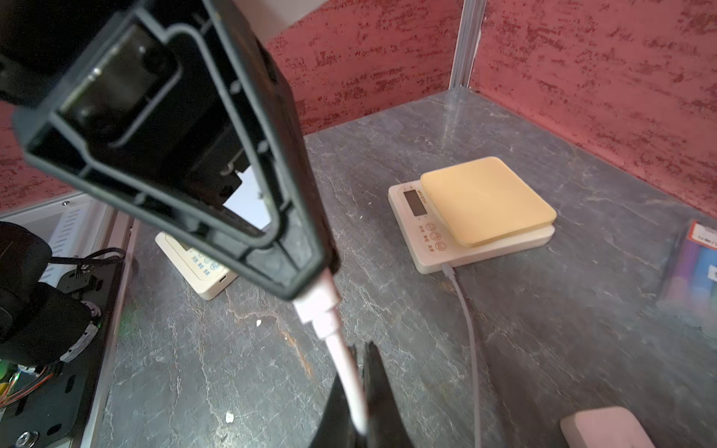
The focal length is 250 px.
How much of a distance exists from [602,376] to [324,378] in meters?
0.250

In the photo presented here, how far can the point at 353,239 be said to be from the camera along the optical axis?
345 millimetres

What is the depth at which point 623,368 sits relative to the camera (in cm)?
22.5

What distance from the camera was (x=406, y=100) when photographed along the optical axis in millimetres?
639

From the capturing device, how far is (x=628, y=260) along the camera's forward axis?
290 mm

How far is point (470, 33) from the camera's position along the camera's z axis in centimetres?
56.4

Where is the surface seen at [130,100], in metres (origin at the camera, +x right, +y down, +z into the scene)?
(-0.061, -0.030, 0.068)

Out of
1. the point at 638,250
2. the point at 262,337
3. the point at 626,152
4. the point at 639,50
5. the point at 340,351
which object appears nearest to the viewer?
the point at 340,351

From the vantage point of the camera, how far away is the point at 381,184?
41.1cm

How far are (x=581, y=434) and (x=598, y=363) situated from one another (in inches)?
3.08

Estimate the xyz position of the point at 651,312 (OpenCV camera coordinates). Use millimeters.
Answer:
(300, 88, 252)

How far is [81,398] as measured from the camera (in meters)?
0.237

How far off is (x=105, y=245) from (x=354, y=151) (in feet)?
1.370

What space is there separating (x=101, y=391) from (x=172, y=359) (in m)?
0.066

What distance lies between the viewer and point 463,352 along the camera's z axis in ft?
0.799

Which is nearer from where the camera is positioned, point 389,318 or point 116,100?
point 116,100

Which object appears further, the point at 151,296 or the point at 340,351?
the point at 151,296
